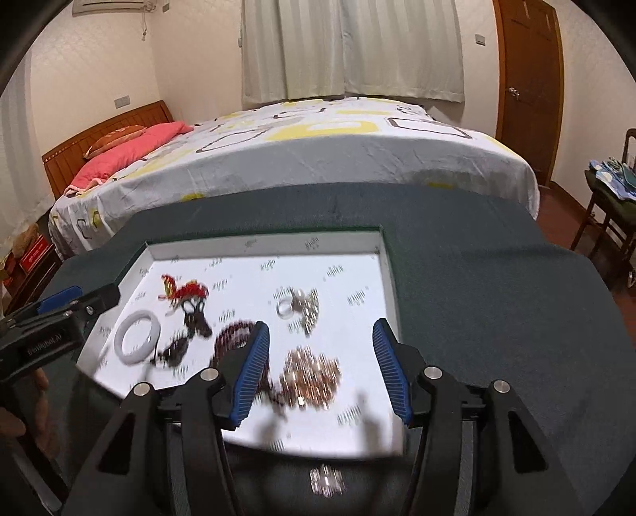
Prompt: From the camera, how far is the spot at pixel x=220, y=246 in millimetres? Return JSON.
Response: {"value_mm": 282}

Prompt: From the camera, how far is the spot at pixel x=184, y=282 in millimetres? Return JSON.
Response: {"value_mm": 266}

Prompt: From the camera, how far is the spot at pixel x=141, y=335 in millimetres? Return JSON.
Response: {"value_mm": 209}

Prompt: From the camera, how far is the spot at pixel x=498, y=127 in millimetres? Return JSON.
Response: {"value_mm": 1366}

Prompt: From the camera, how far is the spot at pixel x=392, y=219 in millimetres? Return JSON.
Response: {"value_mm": 338}

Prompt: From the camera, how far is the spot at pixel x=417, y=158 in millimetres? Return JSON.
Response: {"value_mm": 423}

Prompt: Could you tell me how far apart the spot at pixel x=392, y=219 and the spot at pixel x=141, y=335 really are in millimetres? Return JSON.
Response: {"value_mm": 359}

